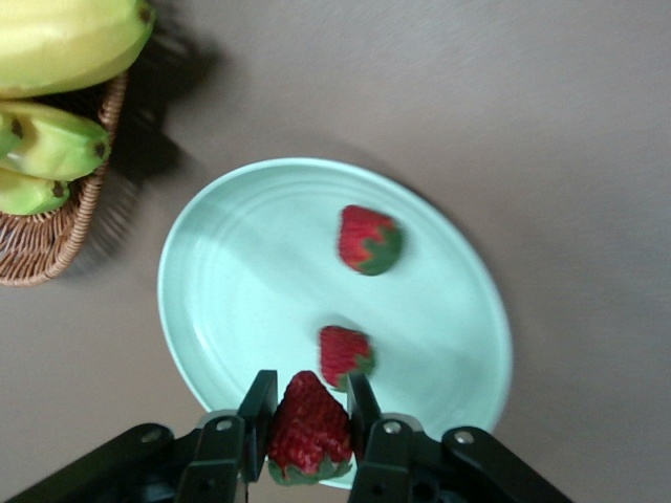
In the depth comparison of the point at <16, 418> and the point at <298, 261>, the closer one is the point at <298, 261>.
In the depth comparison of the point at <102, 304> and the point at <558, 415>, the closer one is the point at <558, 415>.
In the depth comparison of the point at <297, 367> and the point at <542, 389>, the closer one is the point at <542, 389>.
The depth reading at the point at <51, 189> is 21.8 cm.
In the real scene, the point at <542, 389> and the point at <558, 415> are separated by 1.8 cm, point to point.
